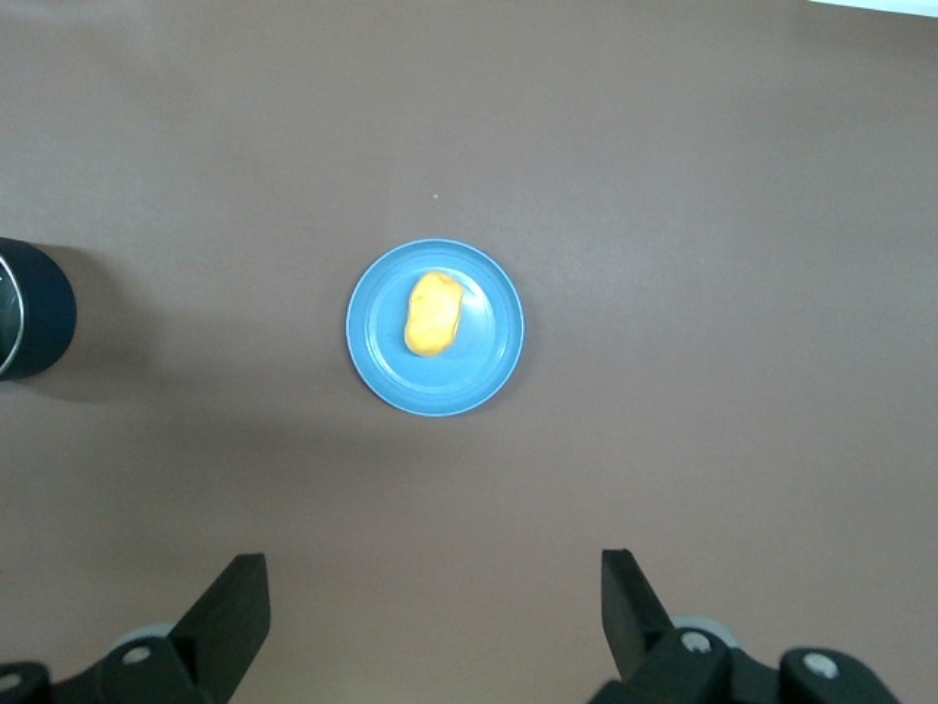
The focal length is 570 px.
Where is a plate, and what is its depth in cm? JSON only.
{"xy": [450, 382], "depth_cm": 65.6}
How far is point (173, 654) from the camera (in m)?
0.104
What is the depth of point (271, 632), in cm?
67.9
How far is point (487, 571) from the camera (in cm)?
68.0
